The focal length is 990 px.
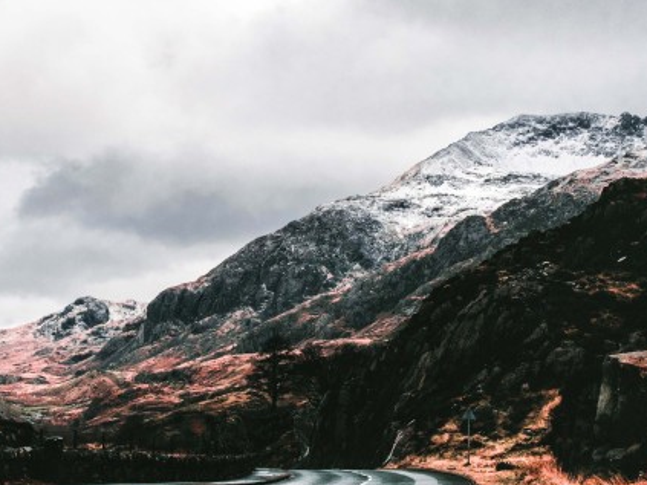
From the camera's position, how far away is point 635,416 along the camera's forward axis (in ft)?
114

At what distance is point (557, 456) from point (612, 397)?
303 inches

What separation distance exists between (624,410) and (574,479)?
3.03 metres

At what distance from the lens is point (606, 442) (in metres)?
35.7

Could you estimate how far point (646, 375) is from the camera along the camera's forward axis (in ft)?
115

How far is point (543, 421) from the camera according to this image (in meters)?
69.2

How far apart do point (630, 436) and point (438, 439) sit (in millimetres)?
40234

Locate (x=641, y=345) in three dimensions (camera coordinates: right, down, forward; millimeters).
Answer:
(22205, 7201, 70462)

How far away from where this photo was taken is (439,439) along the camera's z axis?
73.7 meters

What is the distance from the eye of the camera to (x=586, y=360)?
243ft

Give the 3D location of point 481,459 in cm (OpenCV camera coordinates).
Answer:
(984, 1364, 6238)

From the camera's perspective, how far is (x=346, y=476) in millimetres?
49103

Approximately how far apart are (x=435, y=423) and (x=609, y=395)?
42302 millimetres

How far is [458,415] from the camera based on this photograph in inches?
3027

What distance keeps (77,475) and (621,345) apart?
157 ft

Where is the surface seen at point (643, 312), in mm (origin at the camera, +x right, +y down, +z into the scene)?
(24464, 5432, 77338)

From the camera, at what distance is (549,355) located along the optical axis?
77.5 meters
